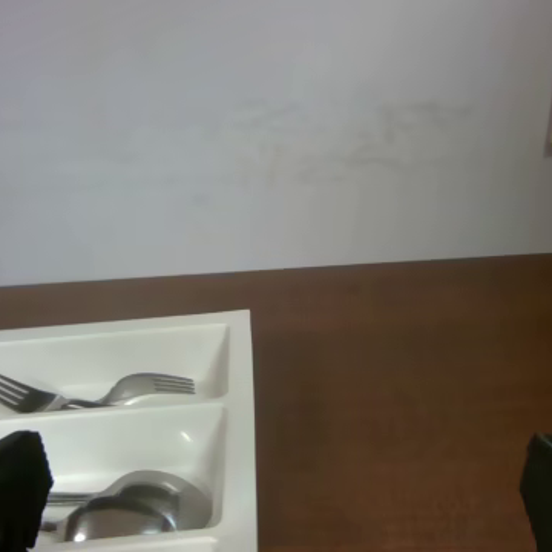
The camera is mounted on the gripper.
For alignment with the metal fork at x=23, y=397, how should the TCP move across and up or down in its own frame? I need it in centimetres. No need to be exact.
Left 21 centimeters; down 18 centimeters
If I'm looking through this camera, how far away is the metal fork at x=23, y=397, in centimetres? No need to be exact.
40 centimeters
